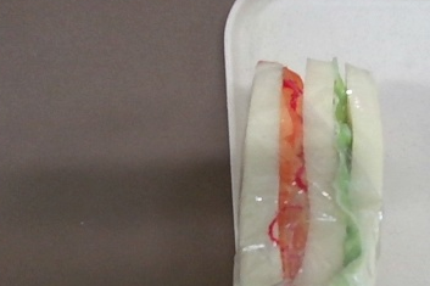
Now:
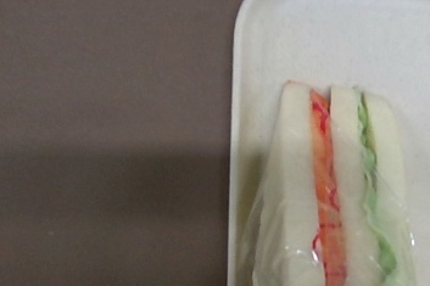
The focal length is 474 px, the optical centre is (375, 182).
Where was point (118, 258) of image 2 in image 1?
[141, 241]
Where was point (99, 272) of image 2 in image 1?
[125, 253]
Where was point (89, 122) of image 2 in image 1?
[106, 125]
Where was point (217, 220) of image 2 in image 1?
[223, 202]
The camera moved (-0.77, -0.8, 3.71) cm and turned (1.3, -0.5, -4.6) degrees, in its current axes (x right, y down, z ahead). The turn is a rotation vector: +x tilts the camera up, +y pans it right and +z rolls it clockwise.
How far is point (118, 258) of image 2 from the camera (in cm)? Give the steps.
Match in image 1: (141, 241)
Lens distortion: small
With the camera's turn undone = (141, 241) rotated by (-1.3, 0.5, 4.6) degrees = (141, 233)
Disparity in y = 233 − 258 = -25 px
Pixels from centre = 233 − 182 = 51 px
Depth = (focal length × move down − pixels from centre × move ahead) / disparity = (474 × (-0.8) − 51 × 3.71) / (-25) = (-379.2 − 189.21) / (-25) = -568.41 / (-25) = 22.7 cm
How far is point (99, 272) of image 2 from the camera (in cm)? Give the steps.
Match in image 1: (125, 253)
Lens distortion: small
With the camera's turn undone = (125, 253) rotated by (-1.3, 0.5, 4.6) degrees = (124, 244)
Disparity in y = 244 − 272 = -28 px
Pixels from centre = 244 − 182 = 62 px
Depth = (focal length × move down − pixels from centre × move ahead) / disparity = (474 × (-0.8) − 62 × 3.71) / (-28) = (-379.2 − 230.02) / (-28) = -609.22 / (-28) = 21.8 cm
